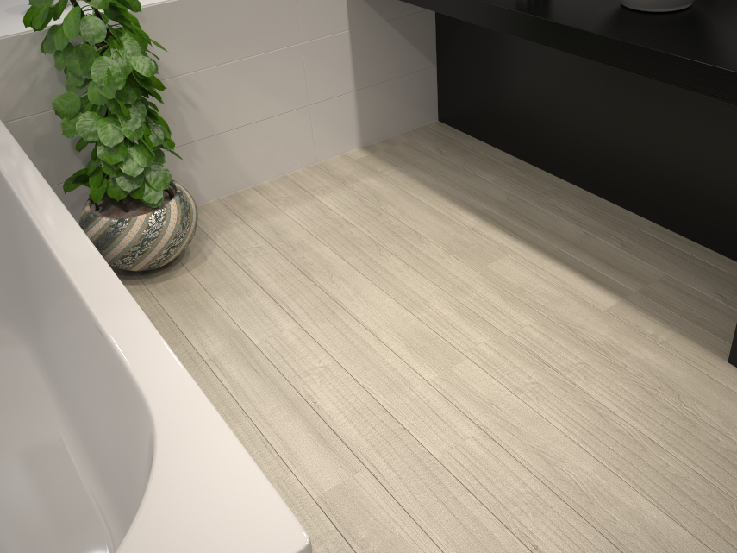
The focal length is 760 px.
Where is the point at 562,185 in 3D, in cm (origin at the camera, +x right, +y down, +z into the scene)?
(81, -38, 315)

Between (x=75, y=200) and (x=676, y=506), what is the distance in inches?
90.8

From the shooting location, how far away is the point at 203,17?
2.88 m

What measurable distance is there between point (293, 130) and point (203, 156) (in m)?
0.42

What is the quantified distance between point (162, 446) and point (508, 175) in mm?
2357

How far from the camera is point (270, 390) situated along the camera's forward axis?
2280mm

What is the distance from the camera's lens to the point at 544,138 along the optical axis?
10.5 feet

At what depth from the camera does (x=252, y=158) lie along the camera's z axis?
10.8ft

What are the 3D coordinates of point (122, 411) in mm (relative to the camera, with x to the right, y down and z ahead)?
(-473, 258, 1498)

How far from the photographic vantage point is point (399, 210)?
3082mm

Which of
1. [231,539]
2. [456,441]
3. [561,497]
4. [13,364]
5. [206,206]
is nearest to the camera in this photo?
[231,539]

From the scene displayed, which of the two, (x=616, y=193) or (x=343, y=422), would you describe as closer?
(x=343, y=422)

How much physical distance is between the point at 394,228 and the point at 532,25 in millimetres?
959

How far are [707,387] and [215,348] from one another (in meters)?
1.48

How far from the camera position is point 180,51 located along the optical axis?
9.48 ft

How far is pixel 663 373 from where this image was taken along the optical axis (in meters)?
2.20

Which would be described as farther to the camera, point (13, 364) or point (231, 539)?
point (13, 364)

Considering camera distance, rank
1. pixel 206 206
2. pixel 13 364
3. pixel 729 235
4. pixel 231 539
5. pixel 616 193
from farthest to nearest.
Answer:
pixel 206 206 → pixel 616 193 → pixel 729 235 → pixel 13 364 → pixel 231 539

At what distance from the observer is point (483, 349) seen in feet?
7.72

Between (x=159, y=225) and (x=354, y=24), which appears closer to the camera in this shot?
(x=159, y=225)

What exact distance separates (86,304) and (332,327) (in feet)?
3.49

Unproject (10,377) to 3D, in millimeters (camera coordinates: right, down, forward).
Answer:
(-1084, 304, 2363)

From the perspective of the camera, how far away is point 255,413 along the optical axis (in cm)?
221
